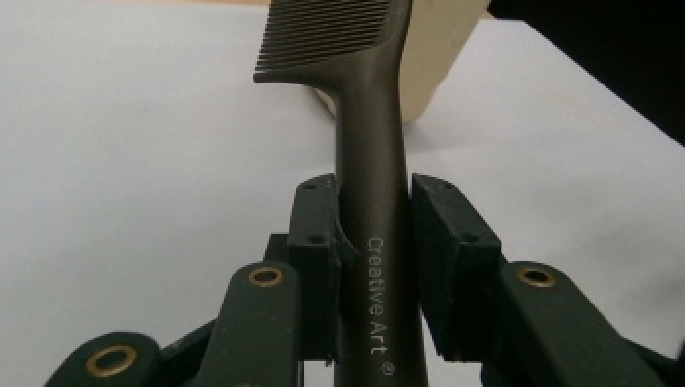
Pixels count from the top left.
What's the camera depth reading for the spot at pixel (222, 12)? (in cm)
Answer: Estimated at 35.9 centimeters.
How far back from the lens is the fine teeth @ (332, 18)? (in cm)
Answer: About 12.8 centimeters from the camera.
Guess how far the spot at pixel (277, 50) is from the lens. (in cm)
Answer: 12.7 centimeters.
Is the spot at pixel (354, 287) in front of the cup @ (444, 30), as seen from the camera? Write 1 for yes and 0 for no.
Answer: 1
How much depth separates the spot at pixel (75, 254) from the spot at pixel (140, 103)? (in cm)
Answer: About 7.5 centimeters.
